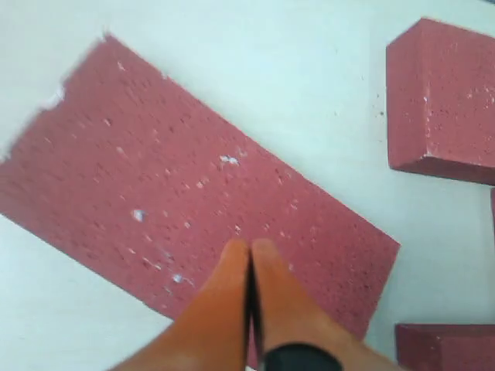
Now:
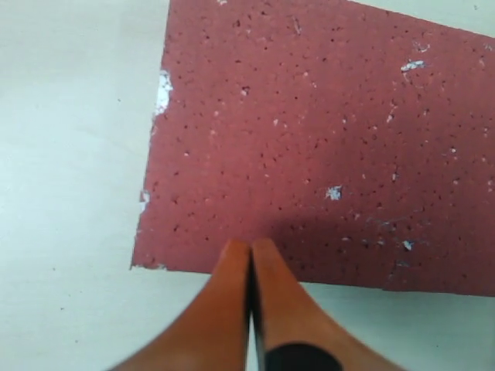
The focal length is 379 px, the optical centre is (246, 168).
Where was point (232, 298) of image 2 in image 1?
on the gripper
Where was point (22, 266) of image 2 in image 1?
out of view
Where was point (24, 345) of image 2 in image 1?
out of view
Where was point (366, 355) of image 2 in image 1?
on the gripper
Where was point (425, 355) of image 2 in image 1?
out of view
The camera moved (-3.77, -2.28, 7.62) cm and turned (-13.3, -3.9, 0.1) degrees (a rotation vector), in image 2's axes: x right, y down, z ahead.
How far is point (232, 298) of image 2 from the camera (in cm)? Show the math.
In image 1: it moves with the camera, so can't triangulate
Depth by eye ≈ 8.2 cm
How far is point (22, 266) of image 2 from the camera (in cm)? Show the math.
In image 1: out of view, so can't triangulate
Depth by eye ≈ 17.8 cm
